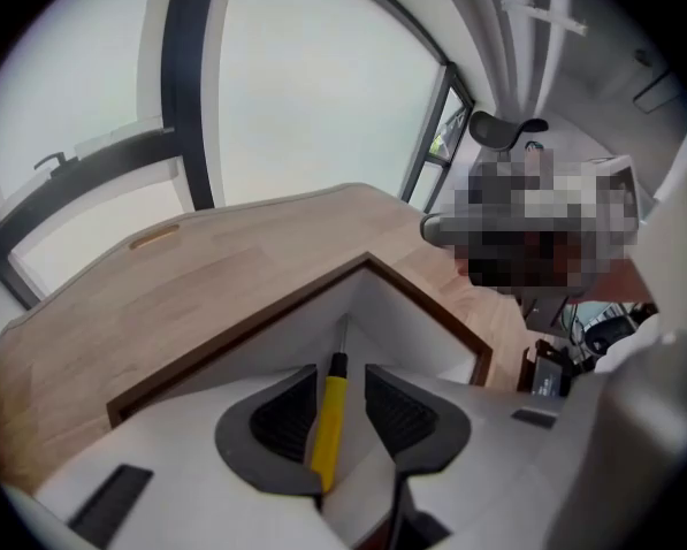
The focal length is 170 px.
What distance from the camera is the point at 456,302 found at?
263 mm

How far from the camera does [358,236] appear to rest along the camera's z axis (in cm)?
34.3

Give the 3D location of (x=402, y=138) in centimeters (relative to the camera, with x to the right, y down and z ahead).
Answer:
(46.7, -108.1, 114.3)

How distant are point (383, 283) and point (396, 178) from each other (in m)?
1.639

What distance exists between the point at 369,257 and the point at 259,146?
803mm

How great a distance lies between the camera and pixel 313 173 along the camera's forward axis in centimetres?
87.7

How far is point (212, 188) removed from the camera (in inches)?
21.63

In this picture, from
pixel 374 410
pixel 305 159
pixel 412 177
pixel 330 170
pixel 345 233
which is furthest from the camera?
pixel 412 177

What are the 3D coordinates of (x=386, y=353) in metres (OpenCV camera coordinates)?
(0.046, 0.085, 0.175)

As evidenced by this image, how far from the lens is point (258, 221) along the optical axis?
1.063 feet

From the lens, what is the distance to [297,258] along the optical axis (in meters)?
0.266

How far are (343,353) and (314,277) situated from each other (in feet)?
0.394

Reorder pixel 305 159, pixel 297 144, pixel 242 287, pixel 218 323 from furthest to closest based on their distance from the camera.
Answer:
pixel 305 159 > pixel 297 144 > pixel 242 287 > pixel 218 323

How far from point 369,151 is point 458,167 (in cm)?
153.8

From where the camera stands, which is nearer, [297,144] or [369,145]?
[297,144]

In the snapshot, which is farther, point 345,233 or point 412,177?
point 412,177

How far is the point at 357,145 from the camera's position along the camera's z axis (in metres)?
0.937

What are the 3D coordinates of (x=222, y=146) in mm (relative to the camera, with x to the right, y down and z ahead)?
(-464, -505, 503)

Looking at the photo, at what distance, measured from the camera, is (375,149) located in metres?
1.051

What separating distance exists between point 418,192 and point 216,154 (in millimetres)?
1922

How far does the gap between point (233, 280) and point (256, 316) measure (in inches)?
6.30

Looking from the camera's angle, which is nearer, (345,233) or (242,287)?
(242,287)

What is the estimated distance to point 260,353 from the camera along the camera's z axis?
4.10 inches
